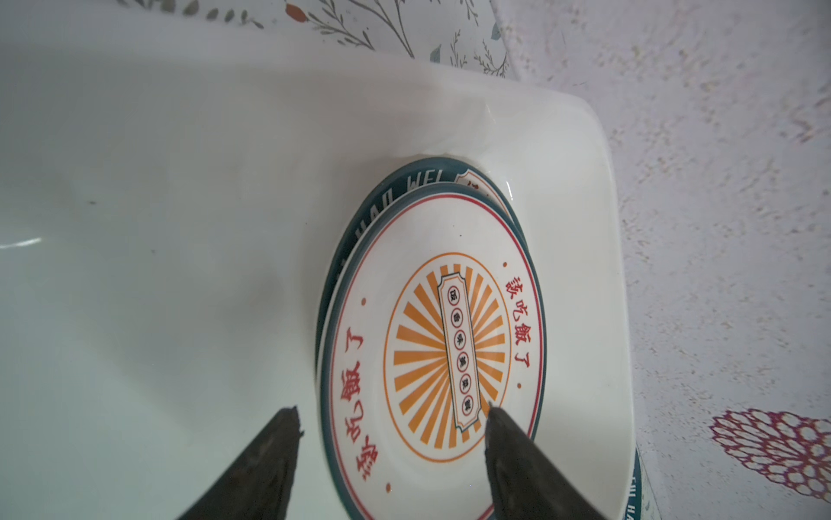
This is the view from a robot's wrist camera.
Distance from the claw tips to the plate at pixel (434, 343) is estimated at 6.0 cm.
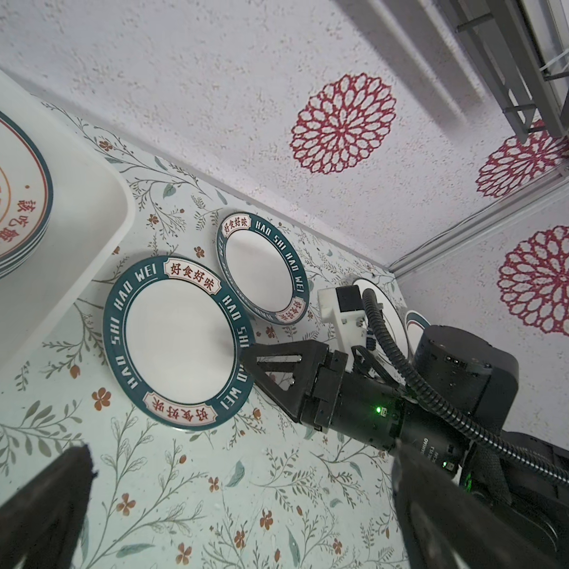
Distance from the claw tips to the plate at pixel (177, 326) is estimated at 26.5 cm.
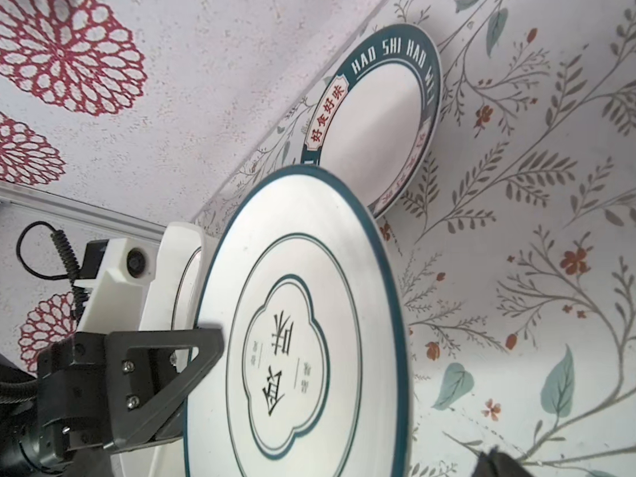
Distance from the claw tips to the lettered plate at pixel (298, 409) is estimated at 6.8 cm.
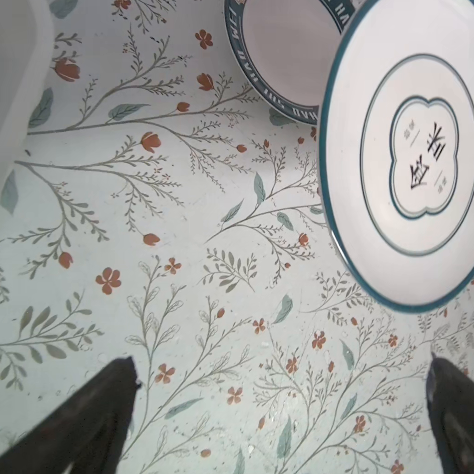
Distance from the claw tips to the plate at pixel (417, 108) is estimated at 15.9 cm.
